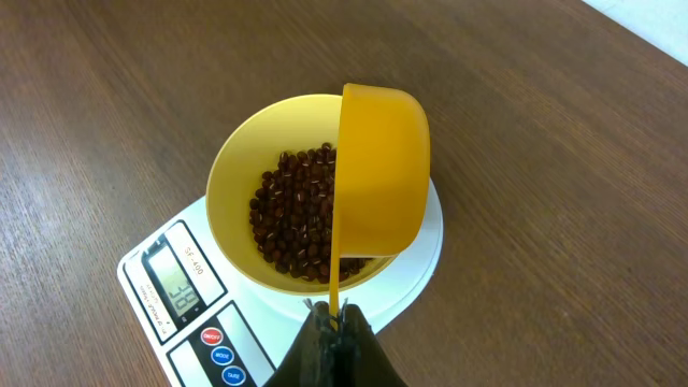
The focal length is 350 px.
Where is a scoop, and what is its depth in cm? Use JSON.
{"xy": [383, 148], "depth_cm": 10.5}
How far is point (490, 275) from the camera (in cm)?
25.0
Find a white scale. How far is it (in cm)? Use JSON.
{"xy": [220, 323], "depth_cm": 22.7}
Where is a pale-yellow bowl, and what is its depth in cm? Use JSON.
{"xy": [295, 124], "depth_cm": 22.7}
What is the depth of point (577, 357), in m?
0.227
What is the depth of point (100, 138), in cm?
31.7
